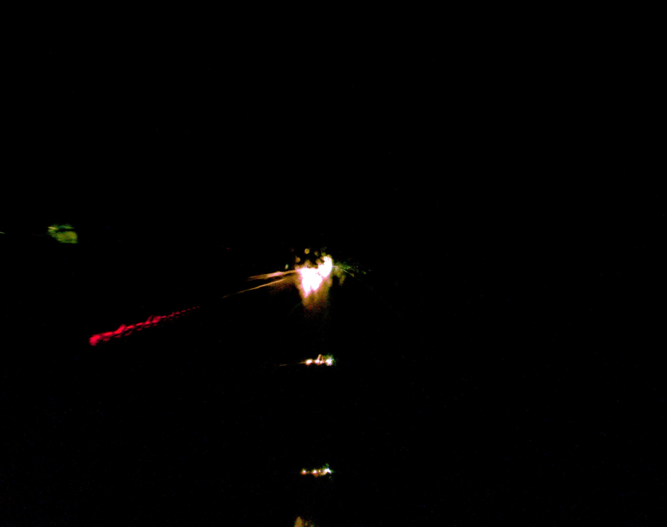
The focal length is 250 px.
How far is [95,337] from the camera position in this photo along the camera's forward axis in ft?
7.69

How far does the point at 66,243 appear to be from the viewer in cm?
654

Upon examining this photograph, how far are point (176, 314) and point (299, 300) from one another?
22.5 feet

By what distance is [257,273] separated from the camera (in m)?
19.9

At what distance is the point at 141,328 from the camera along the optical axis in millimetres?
2844

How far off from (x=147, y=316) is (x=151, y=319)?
57 mm

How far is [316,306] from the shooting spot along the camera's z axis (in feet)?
29.5

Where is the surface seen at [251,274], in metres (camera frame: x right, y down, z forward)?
(-6.39, 0.88, 18.43)

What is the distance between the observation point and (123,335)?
2.63 metres

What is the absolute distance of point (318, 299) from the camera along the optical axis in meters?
10.7

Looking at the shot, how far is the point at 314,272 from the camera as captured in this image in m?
33.6

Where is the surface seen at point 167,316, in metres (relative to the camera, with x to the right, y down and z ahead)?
(-2.25, 0.71, 3.29)

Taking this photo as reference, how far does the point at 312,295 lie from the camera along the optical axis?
11912 mm

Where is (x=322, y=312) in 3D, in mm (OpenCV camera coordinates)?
(-507, 1565, 7887)
